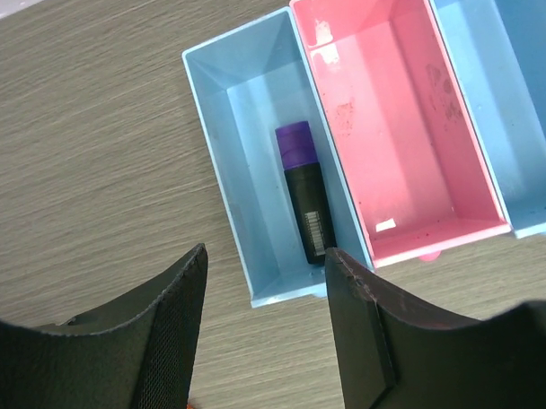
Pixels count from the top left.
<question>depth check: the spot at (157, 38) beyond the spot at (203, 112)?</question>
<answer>Yes.</answer>
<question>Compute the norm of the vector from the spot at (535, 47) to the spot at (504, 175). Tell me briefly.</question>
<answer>Around 9 cm.</answer>
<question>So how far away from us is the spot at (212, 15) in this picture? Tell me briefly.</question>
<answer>I'd estimate 30 cm.</answer>
